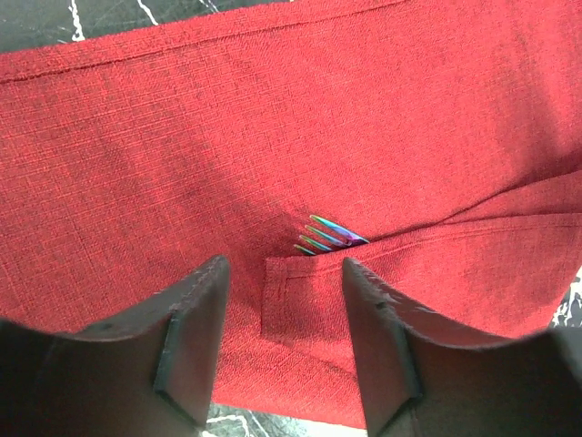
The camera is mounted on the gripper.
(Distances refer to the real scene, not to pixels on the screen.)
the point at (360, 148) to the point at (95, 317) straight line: 5.9 inches.
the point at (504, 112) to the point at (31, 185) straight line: 10.4 inches.
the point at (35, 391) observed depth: 1.6 inches.
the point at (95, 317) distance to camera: 5.9 inches.
